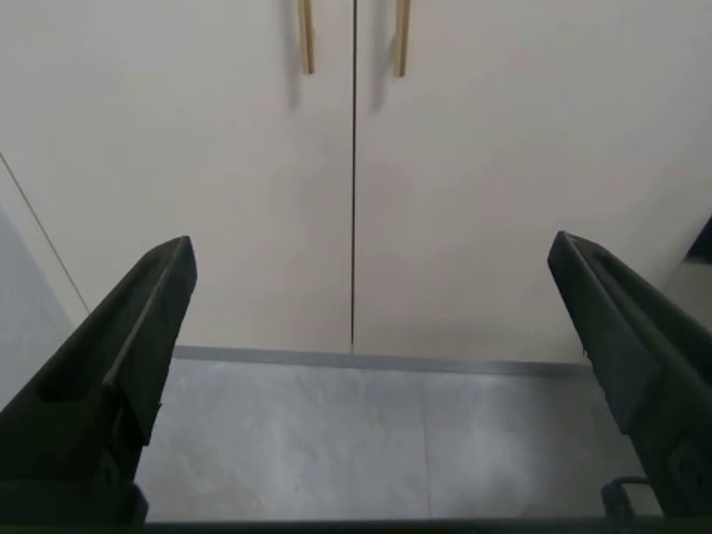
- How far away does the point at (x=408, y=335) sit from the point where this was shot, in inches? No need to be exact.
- roughly 27 inches
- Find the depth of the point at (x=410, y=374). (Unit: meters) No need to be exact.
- roughly 0.81 meters
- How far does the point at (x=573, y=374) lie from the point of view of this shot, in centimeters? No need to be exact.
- roughly 82 centimeters
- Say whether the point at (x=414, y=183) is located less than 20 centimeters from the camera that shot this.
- no
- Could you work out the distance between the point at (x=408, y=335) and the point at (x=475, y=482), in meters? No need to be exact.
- roughly 0.24 meters
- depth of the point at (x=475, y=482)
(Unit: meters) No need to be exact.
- roughly 0.70 meters
